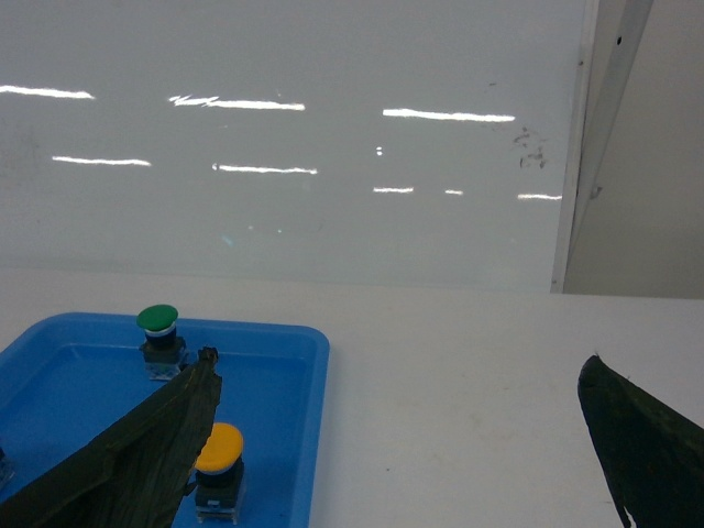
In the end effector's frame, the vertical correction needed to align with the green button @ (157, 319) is 17.7 cm down.
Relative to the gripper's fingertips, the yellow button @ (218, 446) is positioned 10.8 cm left, 18.3 cm down and 12.7 cm forward.
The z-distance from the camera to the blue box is 38.8 cm.
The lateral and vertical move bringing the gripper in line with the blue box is 5.2 cm left and 23.2 cm down.
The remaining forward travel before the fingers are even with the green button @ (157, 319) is 26.4 cm.
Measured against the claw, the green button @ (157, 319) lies left.
